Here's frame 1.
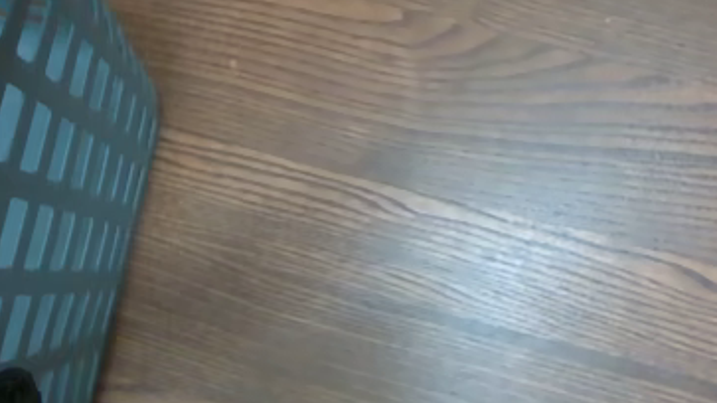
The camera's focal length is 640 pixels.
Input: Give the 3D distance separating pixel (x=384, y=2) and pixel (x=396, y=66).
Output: 4.7 centimetres.
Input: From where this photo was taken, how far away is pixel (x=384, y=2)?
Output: 44.3 centimetres.
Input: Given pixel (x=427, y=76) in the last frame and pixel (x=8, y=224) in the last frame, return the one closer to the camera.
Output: Pixel (x=8, y=224) in the last frame.
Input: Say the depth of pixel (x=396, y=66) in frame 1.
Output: 43.6 centimetres.
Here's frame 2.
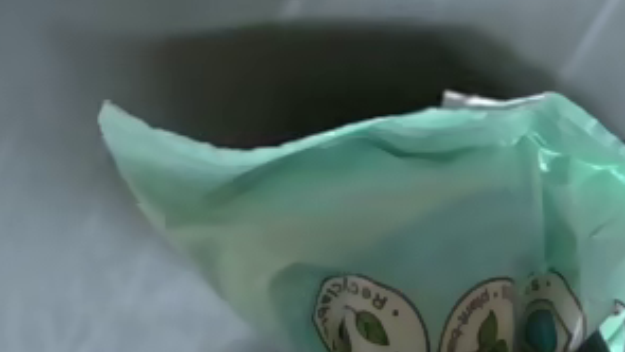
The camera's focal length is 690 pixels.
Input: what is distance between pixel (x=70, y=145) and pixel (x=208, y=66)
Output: 2.0 centimetres.
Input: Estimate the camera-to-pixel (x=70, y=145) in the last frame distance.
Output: 9.4 centimetres.
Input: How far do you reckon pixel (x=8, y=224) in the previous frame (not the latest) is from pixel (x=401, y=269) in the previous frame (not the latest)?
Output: 24.1 centimetres.
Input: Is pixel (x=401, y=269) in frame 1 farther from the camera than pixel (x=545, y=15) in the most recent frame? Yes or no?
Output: Yes.
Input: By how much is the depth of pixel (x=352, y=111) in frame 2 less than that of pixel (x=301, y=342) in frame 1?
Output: 32.1 centimetres.
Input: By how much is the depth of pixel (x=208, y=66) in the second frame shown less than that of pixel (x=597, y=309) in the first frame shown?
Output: 32.1 centimetres.
